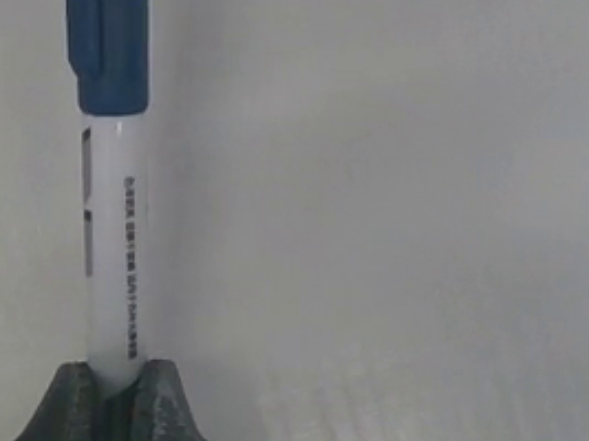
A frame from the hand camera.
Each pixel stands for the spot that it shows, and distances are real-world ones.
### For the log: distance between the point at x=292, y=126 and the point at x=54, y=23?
4.8 centimeters

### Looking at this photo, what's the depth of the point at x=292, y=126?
16.3 centimeters

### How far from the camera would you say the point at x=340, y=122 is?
16.5 centimeters

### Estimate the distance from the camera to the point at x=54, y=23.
15.2 centimeters

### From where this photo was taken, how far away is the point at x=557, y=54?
17.5 centimeters

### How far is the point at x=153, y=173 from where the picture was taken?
15.8 centimeters

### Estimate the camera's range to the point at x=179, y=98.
15.8 centimeters

